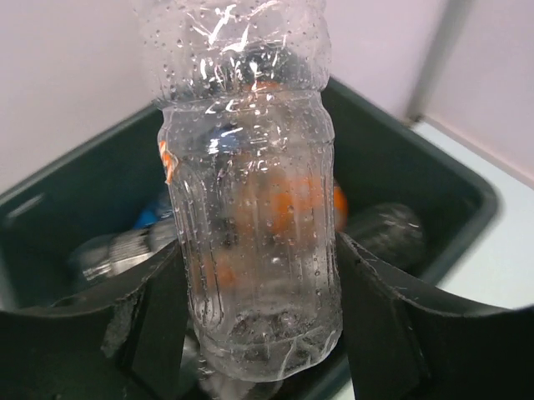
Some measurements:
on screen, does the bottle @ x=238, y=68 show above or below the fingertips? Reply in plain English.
The bottle @ x=238, y=68 appears above the fingertips in the image.
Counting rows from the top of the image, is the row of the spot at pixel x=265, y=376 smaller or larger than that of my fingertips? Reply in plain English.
The row number is larger for the spot at pixel x=265, y=376.
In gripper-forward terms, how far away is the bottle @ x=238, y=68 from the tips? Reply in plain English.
Only counting the approach direction, the bottle @ x=238, y=68 is forward of the fingertip plane by 2.5 cm.
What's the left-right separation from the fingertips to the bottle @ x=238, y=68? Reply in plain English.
Centering the tool tip on the bottle @ x=238, y=68 calls for a sideways translation of 0.9 cm to the left.
